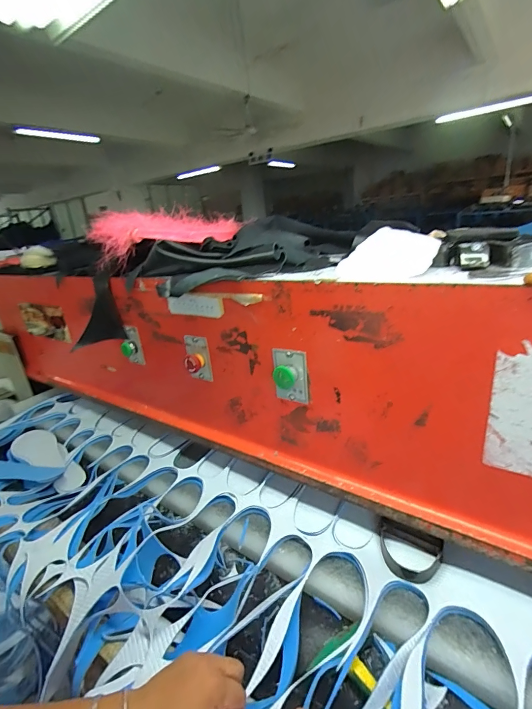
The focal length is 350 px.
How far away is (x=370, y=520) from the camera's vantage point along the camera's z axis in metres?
0.568

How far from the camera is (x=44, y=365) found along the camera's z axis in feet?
3.709

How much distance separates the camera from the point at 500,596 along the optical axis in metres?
0.446

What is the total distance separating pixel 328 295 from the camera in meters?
0.485

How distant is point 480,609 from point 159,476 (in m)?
0.579

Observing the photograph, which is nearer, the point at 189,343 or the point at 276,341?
the point at 276,341

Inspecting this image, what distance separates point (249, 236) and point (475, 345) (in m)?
0.510

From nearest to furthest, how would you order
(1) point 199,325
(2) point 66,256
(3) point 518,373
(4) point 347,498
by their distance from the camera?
(3) point 518,373 < (4) point 347,498 < (1) point 199,325 < (2) point 66,256

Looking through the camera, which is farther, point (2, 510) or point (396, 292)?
point (2, 510)

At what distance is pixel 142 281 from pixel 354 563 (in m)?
0.612

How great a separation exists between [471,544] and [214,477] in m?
0.447

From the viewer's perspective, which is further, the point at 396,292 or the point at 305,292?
the point at 305,292

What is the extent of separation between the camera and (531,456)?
0.406 meters

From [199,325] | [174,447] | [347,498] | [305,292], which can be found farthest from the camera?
[174,447]

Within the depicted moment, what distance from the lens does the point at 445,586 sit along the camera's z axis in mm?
469

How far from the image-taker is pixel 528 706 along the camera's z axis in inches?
14.28

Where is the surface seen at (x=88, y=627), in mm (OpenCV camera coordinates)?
(-223, 344, 442)

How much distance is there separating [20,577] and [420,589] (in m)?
0.598

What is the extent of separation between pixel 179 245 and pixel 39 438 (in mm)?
616

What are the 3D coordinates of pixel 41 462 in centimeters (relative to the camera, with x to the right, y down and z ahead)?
(-51.8, 25.0, 81.2)

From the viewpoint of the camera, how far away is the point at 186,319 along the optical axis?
2.161ft

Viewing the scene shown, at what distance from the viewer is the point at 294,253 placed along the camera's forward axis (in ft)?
2.276

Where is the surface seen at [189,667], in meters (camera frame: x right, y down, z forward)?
(-0.078, 0.323, 0.362)
